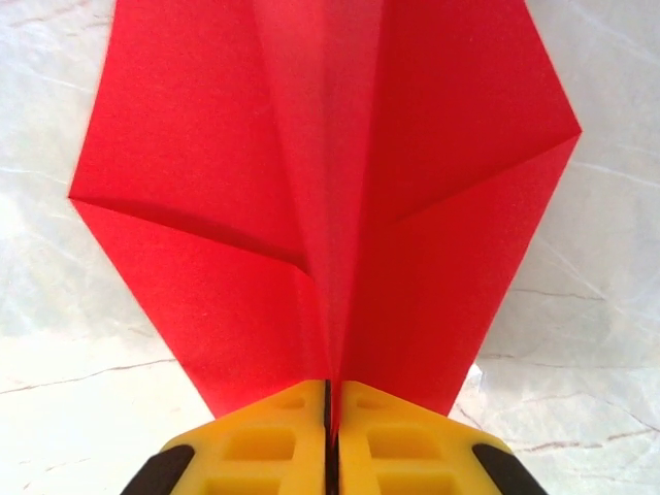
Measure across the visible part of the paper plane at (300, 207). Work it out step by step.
Actual size: about 11.2 cm
Opposite edges: (76, 207), (545, 207)
Apparent size = 545 - 76 = 469 px
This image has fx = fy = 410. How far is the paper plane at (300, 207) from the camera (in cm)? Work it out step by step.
Distance = focal length * actual size / apparent size = 410 * 11.2 / 469 = 9.8 cm
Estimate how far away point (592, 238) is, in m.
0.087
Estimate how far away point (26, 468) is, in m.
0.129
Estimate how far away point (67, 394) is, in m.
0.119
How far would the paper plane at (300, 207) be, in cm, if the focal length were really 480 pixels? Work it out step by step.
Distance = focal length * actual size / apparent size = 480 * 11.2 / 469 = 11.5 cm
